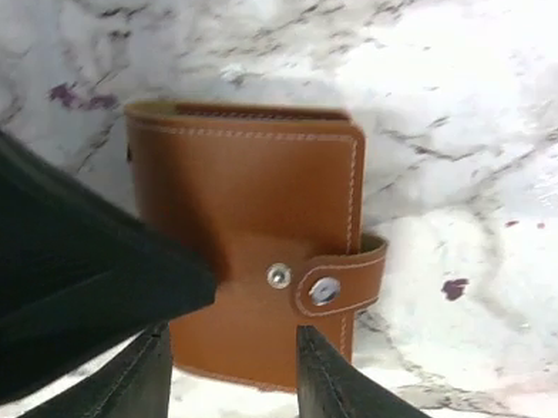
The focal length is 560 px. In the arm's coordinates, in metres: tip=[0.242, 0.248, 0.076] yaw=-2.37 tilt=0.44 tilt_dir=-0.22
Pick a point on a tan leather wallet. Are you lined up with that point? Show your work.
Tan leather wallet: at (254, 185)
Where the gripper would land: (268, 264)
Offset right in the picture ≈ -0.005 m
Offset up in the picture ≈ 0.027 m
Picture right, in the arm's axes = (cos(yaw), sin(yaw)) = (cos(-2.37), sin(-2.37)) = (-0.717, -0.697)
Picture up, in the arm's axes = (-sin(yaw), cos(yaw)) = (0.697, -0.717)
Move = offset right * picture right + offset up * picture up = -0.005 * (-0.717, -0.697) + 0.027 * (0.697, -0.717) = (0.022, -0.016) m
Goal = tip + move = (0.242, 0.248) + (0.022, -0.016) = (0.264, 0.232) m
Distance to move = sqrt(0.022^2 + (-0.016)^2) = 0.027 m
Lined up (within 0.02 m)? 0.027 >= 0.02, so no
